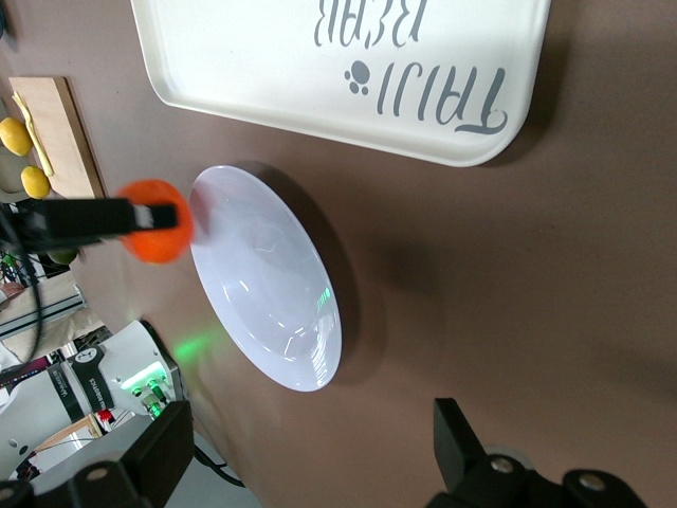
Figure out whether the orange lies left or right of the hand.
left
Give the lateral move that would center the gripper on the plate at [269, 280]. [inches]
left 2.3 inches
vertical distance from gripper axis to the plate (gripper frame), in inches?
up 0.3 inches
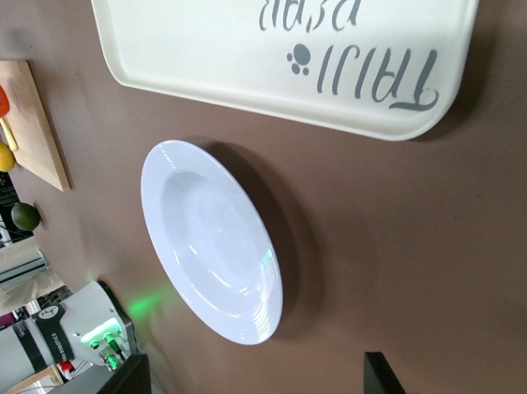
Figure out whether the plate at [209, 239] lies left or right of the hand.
left
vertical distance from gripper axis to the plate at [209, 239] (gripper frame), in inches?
up 0.7 inches
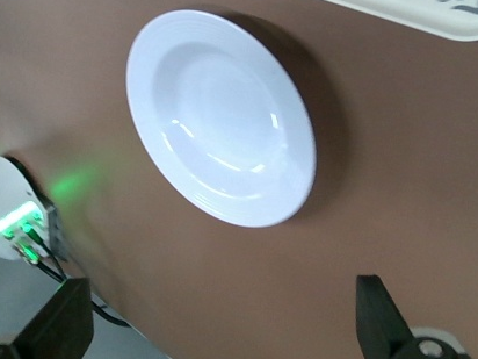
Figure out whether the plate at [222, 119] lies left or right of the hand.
left
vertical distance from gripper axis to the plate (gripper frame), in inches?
up 1.1 inches
